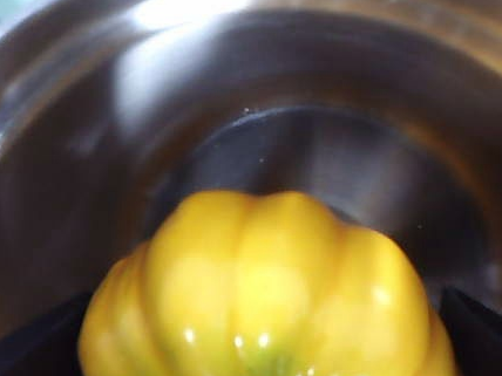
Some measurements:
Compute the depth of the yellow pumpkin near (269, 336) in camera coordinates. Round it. approximately 3 in
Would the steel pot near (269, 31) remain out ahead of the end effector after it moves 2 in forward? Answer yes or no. no
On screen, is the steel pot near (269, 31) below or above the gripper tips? above
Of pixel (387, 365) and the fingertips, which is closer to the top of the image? the fingertips
